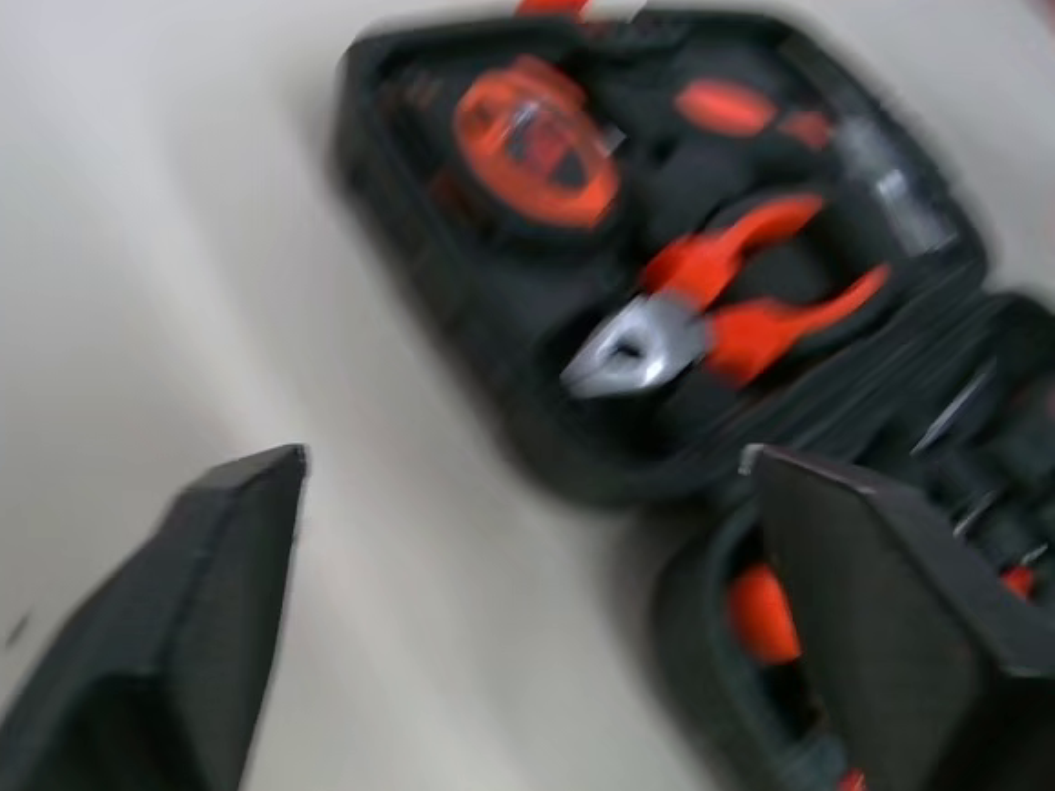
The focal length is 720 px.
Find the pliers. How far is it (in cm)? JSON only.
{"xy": [664, 330], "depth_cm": 17.6}
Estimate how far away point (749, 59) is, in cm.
26.3
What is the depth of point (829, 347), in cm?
20.8
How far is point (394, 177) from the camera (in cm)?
16.3
